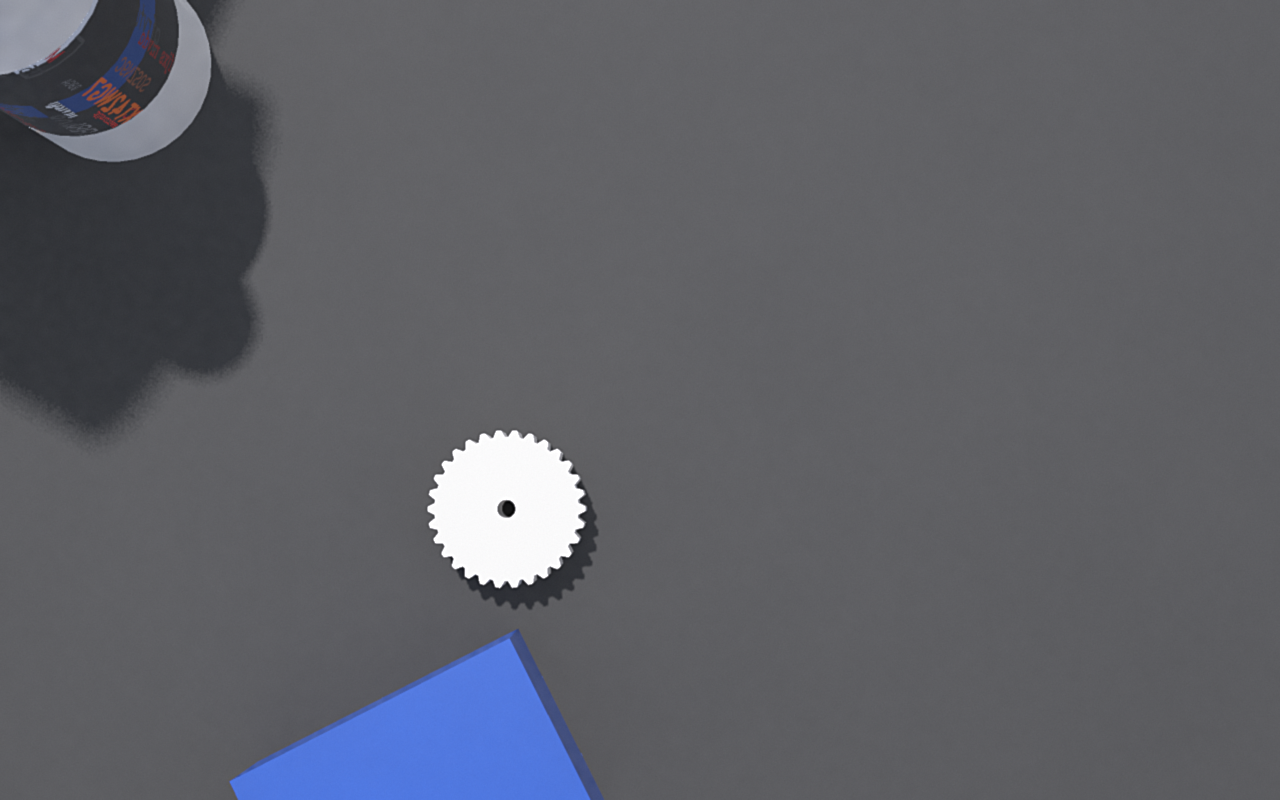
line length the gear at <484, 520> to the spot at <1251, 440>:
0.235 meters.
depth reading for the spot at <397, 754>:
0.518 meters.
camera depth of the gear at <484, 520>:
0.540 meters.
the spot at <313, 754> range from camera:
0.518 meters.
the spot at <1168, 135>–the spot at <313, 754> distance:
0.317 meters.
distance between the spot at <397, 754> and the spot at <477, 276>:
0.147 meters.
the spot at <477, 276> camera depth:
0.564 meters.
